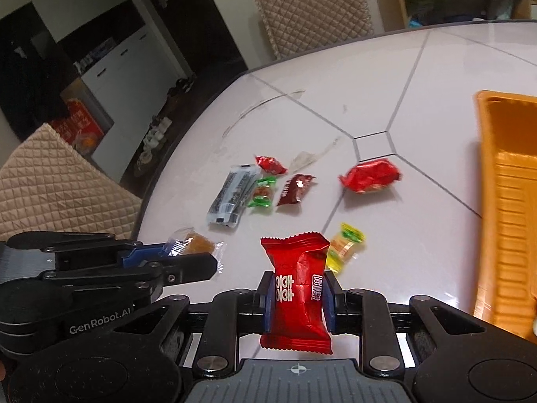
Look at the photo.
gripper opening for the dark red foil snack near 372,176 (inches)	1.2
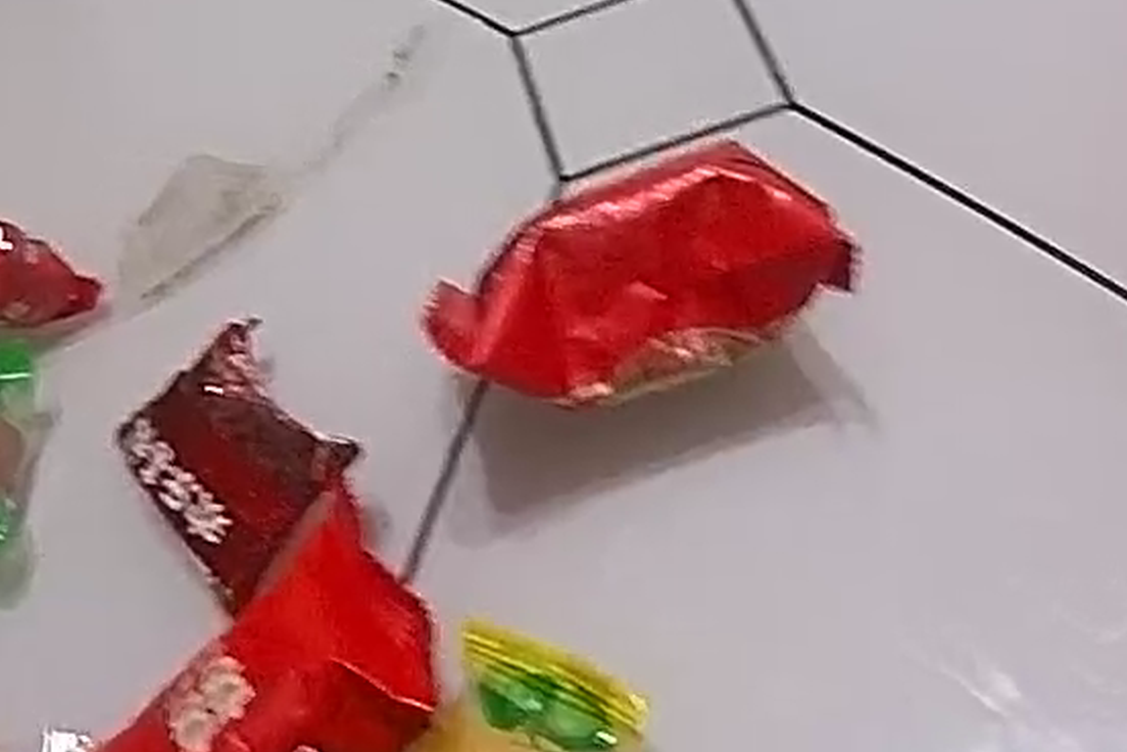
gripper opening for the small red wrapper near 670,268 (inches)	1.2
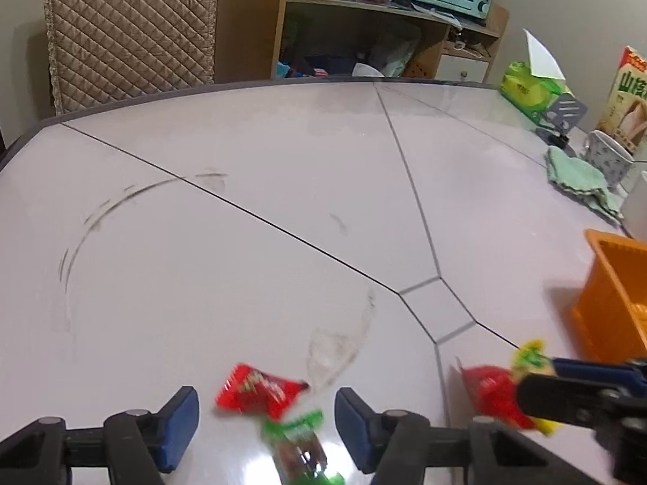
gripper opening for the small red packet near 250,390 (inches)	0.8
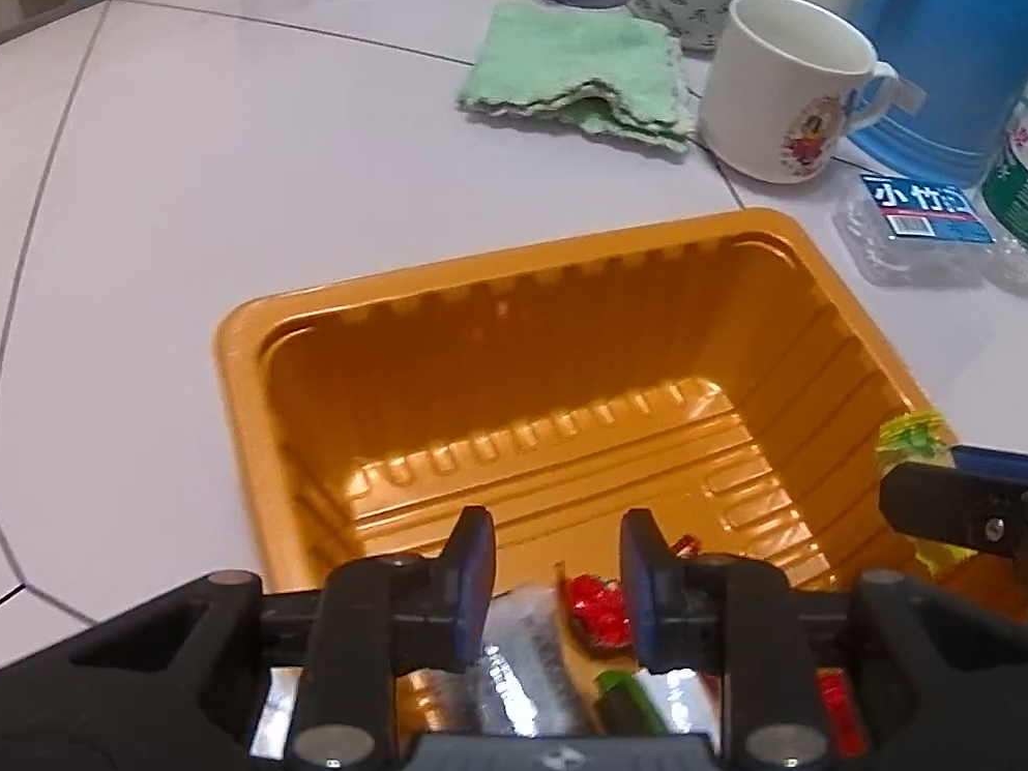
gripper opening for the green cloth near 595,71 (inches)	4.7
